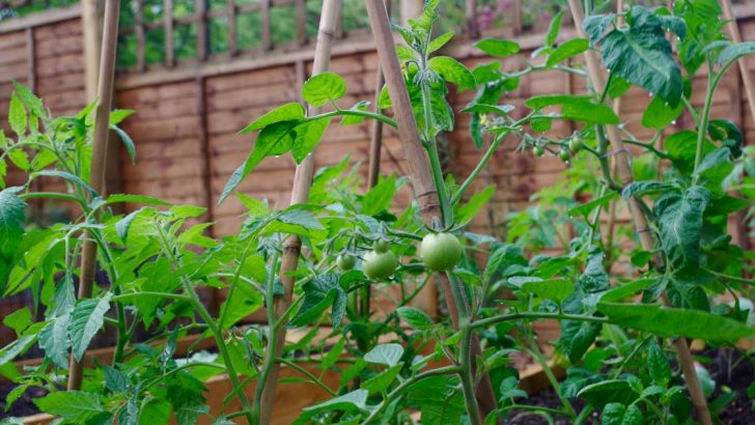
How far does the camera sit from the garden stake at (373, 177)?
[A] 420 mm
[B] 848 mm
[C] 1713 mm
C
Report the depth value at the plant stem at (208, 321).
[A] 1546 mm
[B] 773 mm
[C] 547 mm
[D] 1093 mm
D
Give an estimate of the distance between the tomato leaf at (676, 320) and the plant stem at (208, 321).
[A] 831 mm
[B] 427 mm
B
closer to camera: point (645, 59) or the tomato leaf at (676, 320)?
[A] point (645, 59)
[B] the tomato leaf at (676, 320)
B
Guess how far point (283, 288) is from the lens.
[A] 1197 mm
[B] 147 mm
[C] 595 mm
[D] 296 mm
A
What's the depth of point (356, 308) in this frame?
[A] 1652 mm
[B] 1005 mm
A
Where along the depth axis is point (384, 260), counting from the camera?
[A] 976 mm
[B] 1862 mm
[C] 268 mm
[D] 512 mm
A
